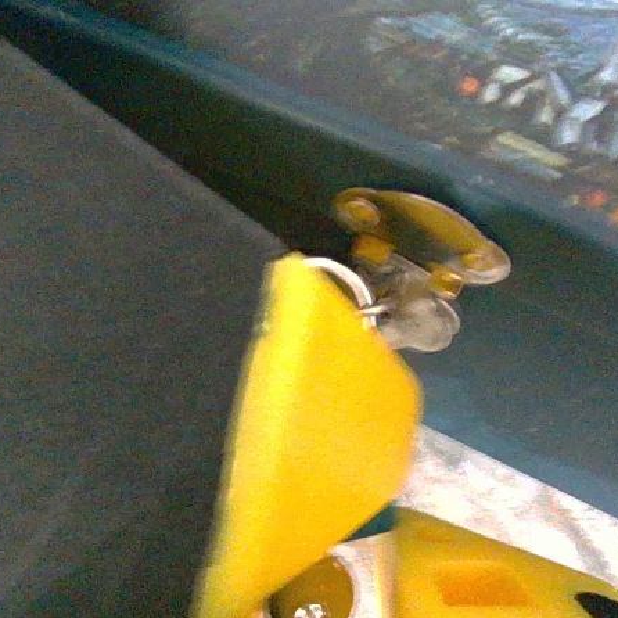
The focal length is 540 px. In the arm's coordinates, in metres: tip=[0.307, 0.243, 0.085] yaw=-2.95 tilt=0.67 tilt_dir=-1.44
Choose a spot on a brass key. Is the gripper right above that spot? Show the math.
Brass key: pixel (423, 254)
Going straight down, the gripper lands at: (322, 538)
Error right in the image ≈ 0.013 m
Error up in the image ≈ 0.040 m
Image right, in the arm's axes = (cos(yaw), sin(yaw)) = (cos(-2.95), sin(-2.95)) = (-0.982, -0.190)
Image up, in the arm's axes = (-sin(yaw), cos(yaw)) = (0.190, -0.982)
Move = error right × image right + error up × image up = 0.013 × (-0.982, -0.190) + 0.040 × (0.190, -0.982) = (-0.005, -0.042) m
New position = tip + move = (0.307, 0.243) + (-0.005, -0.042) = (0.302, 0.201) m
Distance to move = √((-0.005)² + (-0.042)²) = 0.042 m
Lined up (within 0.02 m)? 0.042 ≥ 0.02, so no
